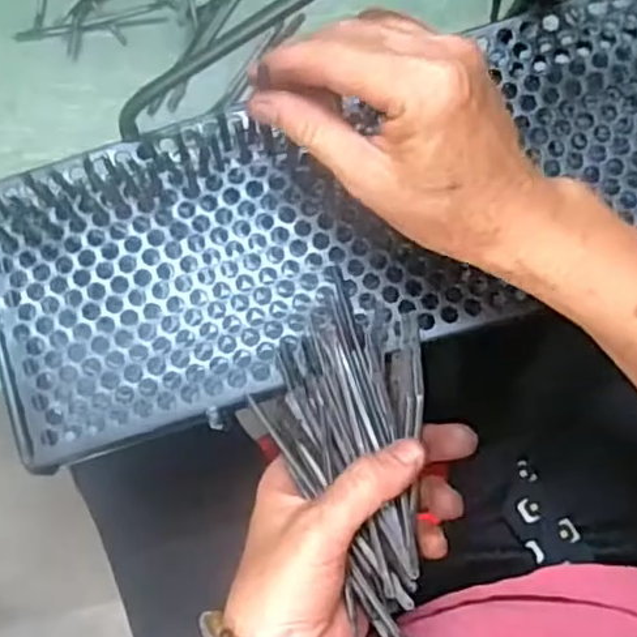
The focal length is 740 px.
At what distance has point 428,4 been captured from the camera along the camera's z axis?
47.1 cm

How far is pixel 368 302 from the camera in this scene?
0.354 meters

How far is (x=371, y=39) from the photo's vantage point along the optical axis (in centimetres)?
28.4

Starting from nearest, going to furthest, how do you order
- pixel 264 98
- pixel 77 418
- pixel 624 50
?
1. pixel 264 98
2. pixel 77 418
3. pixel 624 50

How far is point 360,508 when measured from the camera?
0.297 meters

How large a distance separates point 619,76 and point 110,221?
0.855ft

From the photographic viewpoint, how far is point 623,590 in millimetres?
405

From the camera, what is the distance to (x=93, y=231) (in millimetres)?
355

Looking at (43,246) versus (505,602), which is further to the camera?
(505,602)

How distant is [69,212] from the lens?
0.352 m

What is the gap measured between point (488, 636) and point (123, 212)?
0.948 feet

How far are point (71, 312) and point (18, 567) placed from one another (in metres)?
0.732

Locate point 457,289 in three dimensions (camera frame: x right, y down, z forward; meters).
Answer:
(0.065, -0.014, 0.358)

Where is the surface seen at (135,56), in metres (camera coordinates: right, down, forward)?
(-0.117, -0.165, 0.458)

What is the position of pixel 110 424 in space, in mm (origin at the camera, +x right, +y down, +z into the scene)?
(-100, 51, 344)

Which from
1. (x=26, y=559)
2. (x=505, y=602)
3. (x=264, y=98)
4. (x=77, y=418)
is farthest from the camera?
(x=26, y=559)

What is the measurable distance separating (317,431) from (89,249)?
143 millimetres

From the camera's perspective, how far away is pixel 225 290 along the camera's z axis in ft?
1.169

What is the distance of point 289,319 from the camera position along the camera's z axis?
35.3 cm

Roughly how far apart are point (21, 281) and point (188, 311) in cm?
8.4

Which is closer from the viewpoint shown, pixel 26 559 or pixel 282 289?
pixel 282 289

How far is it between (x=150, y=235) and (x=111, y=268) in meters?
0.025

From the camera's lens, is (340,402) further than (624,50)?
No
